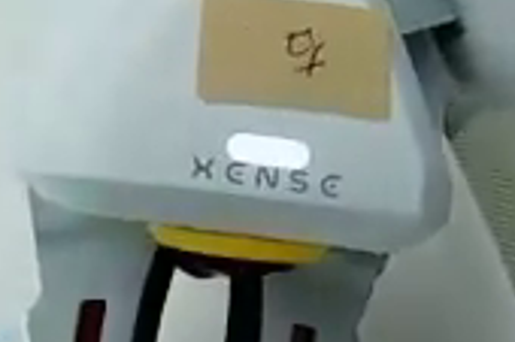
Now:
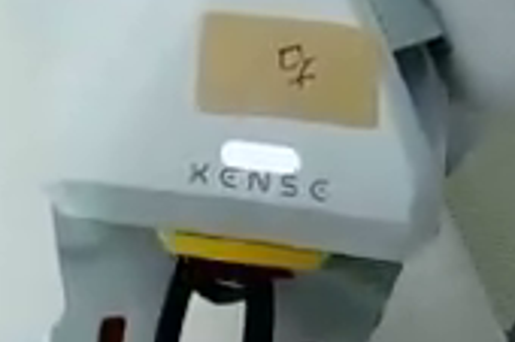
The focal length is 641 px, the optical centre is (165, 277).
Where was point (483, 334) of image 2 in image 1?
[496, 294]
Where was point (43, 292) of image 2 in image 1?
[19, 236]
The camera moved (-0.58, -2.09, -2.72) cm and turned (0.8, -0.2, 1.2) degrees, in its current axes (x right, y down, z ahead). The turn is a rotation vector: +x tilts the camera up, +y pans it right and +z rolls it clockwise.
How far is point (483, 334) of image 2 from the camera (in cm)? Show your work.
Same point in image 1: (496, 294)
Lens distortion: too large to triangulate
Depth ≈ 30.3 cm
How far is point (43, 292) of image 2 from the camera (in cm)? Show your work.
Same point in image 1: (19, 236)
Lens distortion: small
Corrected for the turn = (19, 236) rotated by (-0.8, 0.2, -1.2) degrees = (21, 248)
Disparity in y = 248 - 292 = -44 px
Pixels from centre = 248 - 277 = -29 px
Depth = (focal length * move down - pixels from centre * move ahead) / disparity = (641 * (-2.09) - (-29) * (-2.72)) / (-44) = (-1339.69 - 78.88) / (-44) = -1418.57 / (-44) = 32.2 cm
